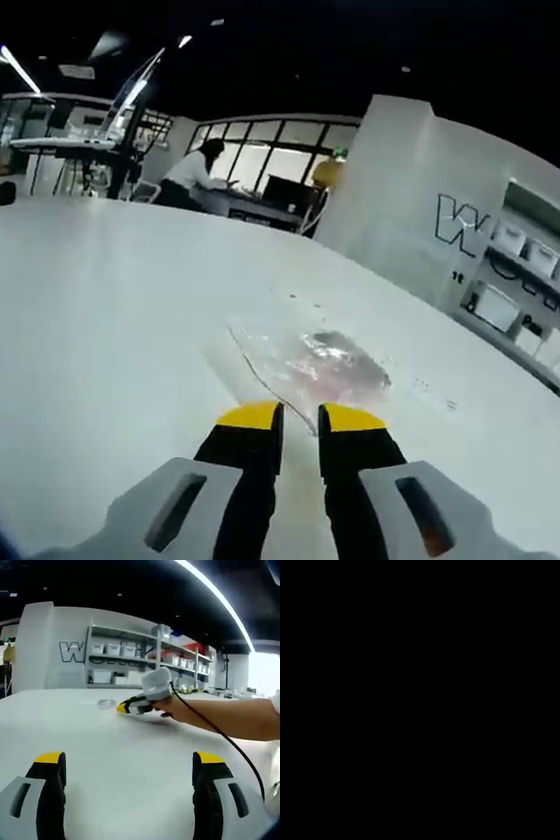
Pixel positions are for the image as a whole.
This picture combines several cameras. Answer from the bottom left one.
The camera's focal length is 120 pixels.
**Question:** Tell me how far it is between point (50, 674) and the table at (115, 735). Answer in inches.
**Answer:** Around 105.9in.

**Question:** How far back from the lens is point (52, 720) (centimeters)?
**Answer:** Somewhere near 26.6cm.

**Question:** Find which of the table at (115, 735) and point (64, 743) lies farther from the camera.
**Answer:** I'd go with the table at (115, 735).

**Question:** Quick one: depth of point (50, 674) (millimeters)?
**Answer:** Looks like 2103mm.

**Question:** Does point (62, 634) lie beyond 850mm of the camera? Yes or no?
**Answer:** yes

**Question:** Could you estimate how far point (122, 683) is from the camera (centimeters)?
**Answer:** Around 264.9cm.

